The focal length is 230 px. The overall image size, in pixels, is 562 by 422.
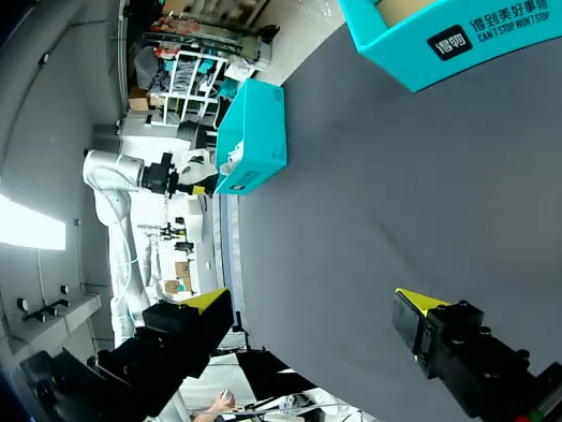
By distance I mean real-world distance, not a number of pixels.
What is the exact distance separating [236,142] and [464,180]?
913 millimetres

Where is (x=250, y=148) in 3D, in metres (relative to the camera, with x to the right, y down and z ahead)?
(-0.087, -0.171, 0.604)

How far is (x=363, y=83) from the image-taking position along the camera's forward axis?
1.290 feet

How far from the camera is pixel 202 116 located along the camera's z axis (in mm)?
4408

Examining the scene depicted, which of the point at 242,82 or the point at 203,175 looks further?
the point at 242,82

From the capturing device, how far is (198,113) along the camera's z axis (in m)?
4.488

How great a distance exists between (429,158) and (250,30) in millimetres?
4089

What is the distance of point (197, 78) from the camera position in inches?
129.13

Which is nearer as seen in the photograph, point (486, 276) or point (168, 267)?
point (486, 276)

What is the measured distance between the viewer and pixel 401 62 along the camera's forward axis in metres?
0.228

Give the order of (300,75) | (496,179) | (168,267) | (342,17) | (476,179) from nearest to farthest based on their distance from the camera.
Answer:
(496,179), (476,179), (300,75), (342,17), (168,267)

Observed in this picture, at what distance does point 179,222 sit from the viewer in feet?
13.241

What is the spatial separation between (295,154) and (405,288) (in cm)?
44.9

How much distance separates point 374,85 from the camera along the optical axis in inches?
14.39

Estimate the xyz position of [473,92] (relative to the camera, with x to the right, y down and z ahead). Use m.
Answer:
(0.265, -0.173, 0.198)

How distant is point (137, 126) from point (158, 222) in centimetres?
234.6

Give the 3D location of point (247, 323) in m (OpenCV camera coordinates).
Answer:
(-0.181, 0.549, 1.004)

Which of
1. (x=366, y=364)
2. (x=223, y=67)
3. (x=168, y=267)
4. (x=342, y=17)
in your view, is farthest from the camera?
(x=168, y=267)

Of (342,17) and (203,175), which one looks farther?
(342,17)

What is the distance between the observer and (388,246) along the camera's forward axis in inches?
13.59

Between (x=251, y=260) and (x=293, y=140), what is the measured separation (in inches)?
20.29

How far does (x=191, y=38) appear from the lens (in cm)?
236.7

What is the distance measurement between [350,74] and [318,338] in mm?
648
